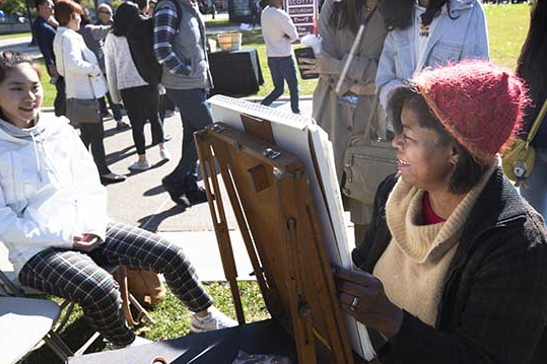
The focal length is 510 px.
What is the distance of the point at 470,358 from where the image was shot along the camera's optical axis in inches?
48.0

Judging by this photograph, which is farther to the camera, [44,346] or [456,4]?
[44,346]

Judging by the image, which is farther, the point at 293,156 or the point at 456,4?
the point at 456,4

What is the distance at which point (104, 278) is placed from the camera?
250 centimetres

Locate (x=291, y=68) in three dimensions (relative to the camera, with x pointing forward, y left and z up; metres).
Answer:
(8.08, -0.30, 1.82)

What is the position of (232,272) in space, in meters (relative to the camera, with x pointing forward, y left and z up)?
(1.86, 0.14, -0.32)

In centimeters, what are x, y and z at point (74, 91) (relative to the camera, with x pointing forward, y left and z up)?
(536, 200, 93)

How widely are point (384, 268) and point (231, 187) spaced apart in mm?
563

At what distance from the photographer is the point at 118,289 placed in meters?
2.54

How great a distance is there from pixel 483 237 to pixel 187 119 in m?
3.90

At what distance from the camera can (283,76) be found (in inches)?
321

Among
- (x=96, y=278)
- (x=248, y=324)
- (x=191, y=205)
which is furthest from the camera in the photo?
(x=191, y=205)

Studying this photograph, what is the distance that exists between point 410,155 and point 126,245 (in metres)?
1.86

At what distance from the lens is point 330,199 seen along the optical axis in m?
1.10

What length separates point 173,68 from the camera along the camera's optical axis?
14.9ft

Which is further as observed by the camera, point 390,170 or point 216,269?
point 216,269

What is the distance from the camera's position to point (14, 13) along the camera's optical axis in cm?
4857

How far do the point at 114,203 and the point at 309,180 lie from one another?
448 centimetres

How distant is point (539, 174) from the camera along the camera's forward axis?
8.27 ft

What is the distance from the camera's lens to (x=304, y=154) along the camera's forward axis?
3.62ft

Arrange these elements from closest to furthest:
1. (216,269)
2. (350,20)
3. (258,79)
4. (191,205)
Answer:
(350,20)
(216,269)
(191,205)
(258,79)

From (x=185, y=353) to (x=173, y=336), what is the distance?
4.68 ft

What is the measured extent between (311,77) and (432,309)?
6.38ft
